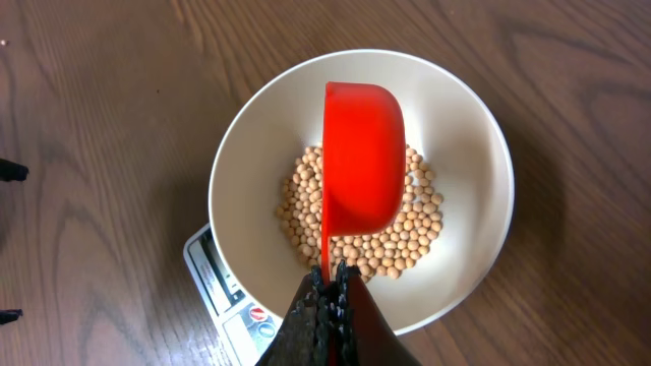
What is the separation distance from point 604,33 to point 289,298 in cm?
34.0

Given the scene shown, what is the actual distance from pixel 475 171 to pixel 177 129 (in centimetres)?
29.6

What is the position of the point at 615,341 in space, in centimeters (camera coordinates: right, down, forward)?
(19.2, 10.5, 21.4)

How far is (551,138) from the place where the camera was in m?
0.264

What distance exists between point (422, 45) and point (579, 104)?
5.59 inches

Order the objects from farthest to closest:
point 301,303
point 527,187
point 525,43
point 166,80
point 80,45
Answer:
point 80,45
point 166,80
point 525,43
point 527,187
point 301,303

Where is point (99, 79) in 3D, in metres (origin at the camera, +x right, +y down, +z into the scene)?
(-0.277, -0.126, 0.405)

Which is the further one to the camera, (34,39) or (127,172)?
(34,39)

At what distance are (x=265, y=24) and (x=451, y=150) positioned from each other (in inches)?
10.58

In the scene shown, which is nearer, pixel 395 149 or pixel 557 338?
pixel 395 149

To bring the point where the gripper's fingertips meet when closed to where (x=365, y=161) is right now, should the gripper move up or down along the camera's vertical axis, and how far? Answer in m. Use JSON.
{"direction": "up", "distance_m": 0.041}

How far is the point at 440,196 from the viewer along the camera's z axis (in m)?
0.225

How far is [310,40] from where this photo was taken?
0.351m

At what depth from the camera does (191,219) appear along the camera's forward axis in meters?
0.312

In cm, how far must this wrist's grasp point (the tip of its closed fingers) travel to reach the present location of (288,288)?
11.0

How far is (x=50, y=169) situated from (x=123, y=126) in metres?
0.100

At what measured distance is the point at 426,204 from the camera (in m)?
0.225

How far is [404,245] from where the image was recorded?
220 millimetres

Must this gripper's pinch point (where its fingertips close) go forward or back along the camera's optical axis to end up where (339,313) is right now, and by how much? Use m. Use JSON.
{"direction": "back", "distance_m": 0.022}

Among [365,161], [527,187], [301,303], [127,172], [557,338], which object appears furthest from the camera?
[127,172]

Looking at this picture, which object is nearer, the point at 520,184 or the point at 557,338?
the point at 557,338

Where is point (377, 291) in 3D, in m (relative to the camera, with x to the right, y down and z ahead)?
(0.036, 0.071, 0.212)

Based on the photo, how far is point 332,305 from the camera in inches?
3.16

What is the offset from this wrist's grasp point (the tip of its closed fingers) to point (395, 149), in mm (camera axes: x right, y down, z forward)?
(23, -45, 10)

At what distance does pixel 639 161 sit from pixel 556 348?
0.500ft

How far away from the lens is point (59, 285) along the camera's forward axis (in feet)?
1.058

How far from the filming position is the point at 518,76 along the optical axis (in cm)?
28.7
